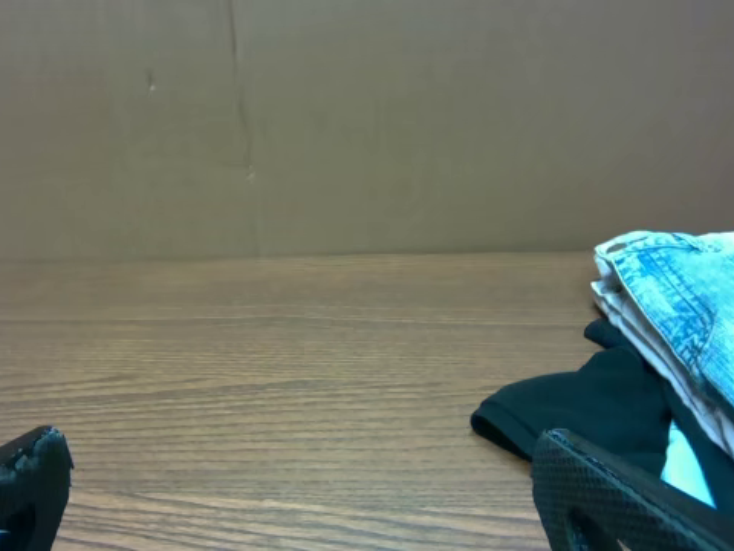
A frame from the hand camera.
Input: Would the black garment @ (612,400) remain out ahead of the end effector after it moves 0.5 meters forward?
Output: no
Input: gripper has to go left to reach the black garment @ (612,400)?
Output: no
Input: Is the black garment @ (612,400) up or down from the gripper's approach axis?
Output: down
